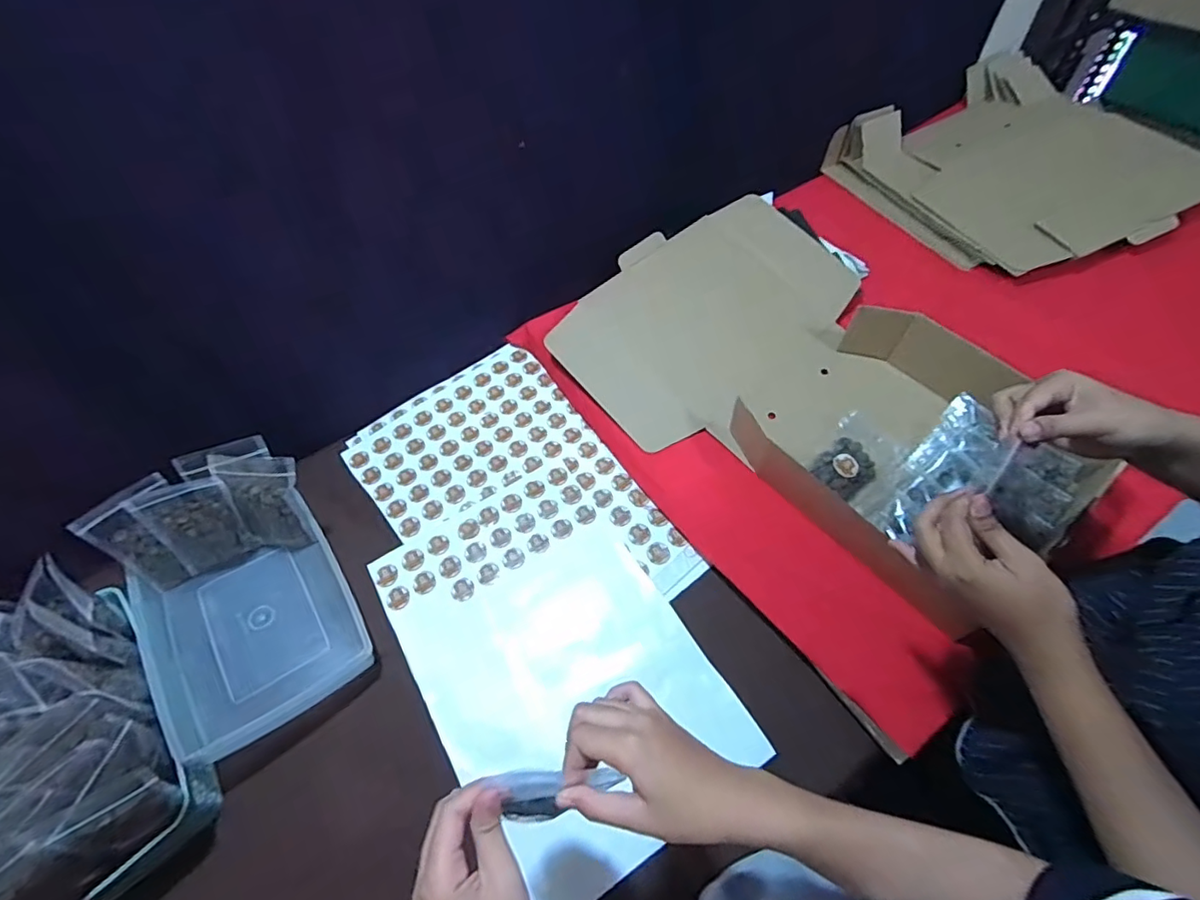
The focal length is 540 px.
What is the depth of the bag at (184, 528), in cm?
69.5
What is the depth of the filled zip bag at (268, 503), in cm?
71.8
